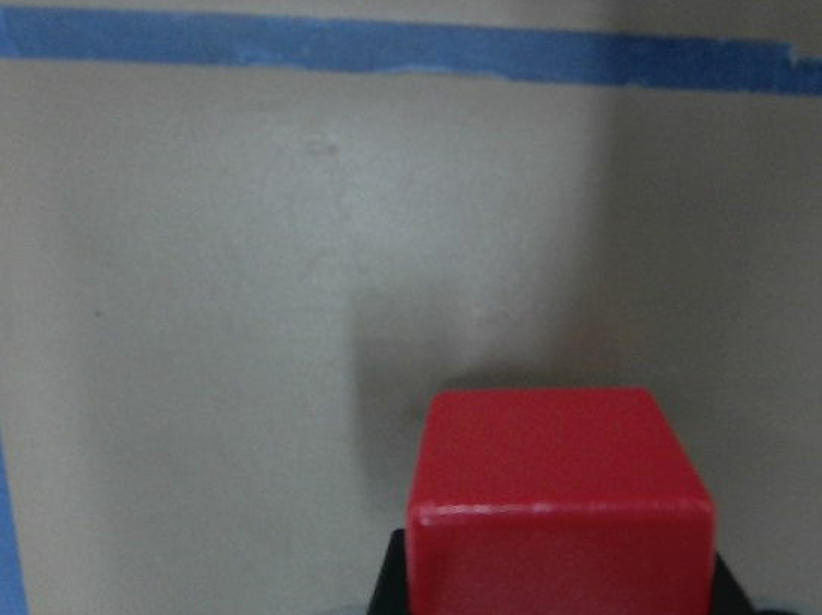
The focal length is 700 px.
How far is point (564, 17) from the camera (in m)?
0.139
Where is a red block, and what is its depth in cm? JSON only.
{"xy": [561, 512], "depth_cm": 11.3}
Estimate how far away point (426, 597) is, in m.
0.116
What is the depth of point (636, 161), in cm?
14.7
